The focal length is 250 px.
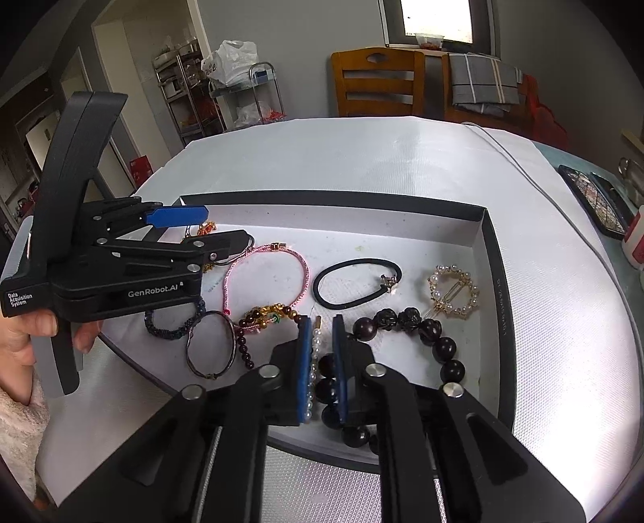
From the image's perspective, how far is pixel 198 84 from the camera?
161.8 cm

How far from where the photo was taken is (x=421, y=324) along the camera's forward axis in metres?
0.133

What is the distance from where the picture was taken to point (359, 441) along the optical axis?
9.7 centimetres

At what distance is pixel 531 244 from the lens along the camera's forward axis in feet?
0.545

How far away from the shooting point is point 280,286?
0.593 feet

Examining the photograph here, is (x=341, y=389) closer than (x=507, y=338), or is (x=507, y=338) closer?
(x=341, y=389)

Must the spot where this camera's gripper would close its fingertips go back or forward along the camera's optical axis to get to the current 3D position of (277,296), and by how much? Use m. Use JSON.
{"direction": "forward", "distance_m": 0.046}

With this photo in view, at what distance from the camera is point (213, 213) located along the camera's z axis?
9.24 inches

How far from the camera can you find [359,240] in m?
0.198

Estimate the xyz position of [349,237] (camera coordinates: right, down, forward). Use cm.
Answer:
(2.5, -2.1, 20.2)

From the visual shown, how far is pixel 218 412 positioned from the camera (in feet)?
0.201

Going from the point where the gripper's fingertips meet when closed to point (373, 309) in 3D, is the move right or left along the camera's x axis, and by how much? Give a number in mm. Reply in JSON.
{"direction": "right", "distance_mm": 34}

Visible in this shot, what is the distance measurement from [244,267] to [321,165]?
178mm

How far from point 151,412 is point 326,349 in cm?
14.1

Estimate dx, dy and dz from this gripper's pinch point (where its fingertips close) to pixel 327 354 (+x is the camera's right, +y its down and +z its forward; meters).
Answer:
(0.003, 0.014, 0.004)

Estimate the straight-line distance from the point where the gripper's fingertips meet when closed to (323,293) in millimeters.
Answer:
45

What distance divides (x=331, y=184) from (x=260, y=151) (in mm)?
182

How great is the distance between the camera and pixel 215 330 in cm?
16.4

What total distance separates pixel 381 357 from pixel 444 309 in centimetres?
5.0

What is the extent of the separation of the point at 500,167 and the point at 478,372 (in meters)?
0.280

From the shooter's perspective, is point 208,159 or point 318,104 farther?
point 318,104

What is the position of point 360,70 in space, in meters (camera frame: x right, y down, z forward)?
(0.178, -0.841, 0.822)

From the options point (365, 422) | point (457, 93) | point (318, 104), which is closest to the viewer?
point (365, 422)

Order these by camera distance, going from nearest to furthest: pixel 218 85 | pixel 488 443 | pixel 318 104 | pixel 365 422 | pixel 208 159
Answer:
pixel 488 443 < pixel 365 422 < pixel 208 159 < pixel 218 85 < pixel 318 104

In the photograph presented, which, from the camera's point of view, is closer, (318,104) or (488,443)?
(488,443)

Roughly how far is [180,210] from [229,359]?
12.6 centimetres

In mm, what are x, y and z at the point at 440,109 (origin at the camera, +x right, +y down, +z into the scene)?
(512, -654, 807)
